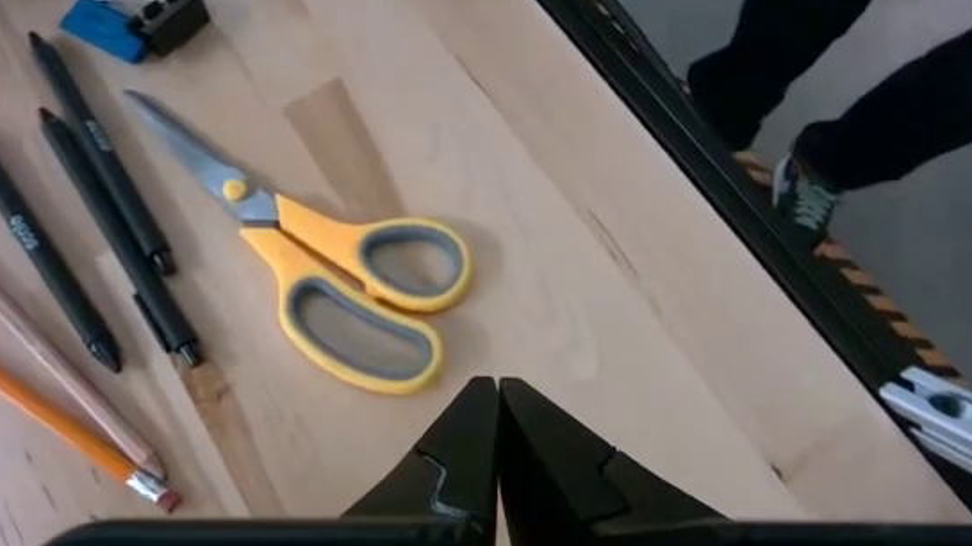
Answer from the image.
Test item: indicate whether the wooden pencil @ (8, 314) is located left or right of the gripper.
left
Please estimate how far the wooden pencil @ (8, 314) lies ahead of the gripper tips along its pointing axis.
12.4 centimetres
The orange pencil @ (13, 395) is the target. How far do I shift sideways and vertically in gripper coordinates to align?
18.8 centimetres to the left / 5.6 centimetres down
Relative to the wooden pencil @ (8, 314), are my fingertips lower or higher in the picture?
lower
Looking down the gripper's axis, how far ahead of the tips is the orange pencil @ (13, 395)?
10.6 centimetres
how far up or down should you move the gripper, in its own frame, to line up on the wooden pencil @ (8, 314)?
2.9 centimetres down
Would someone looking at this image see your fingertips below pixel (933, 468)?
no
